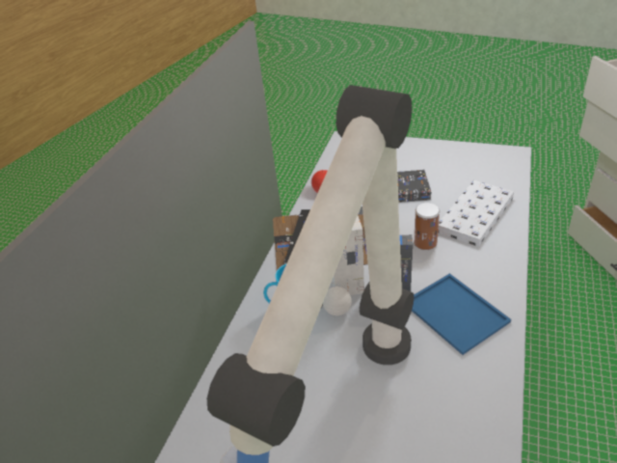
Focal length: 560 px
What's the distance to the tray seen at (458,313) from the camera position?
About 4.5ft from the camera.
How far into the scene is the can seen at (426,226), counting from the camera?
The depth is 5.0ft.
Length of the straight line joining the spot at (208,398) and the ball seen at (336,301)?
They're about 2.3ft apart.
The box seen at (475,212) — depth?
I'd say 5.4ft.
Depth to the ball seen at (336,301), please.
Looks like 4.5ft.
